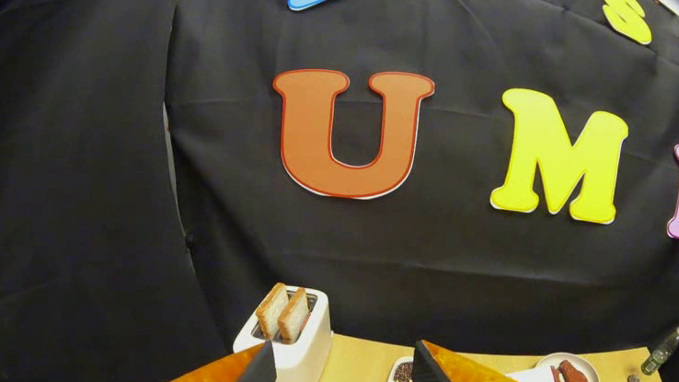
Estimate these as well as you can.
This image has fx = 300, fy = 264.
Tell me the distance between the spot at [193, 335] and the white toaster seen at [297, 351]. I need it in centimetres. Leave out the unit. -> 46.3
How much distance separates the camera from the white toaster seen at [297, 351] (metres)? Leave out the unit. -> 0.363
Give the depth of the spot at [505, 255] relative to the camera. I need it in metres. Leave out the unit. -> 0.549
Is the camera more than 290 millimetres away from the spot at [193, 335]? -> yes
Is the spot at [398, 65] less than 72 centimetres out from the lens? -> yes
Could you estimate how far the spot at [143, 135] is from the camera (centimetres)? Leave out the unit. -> 51.2
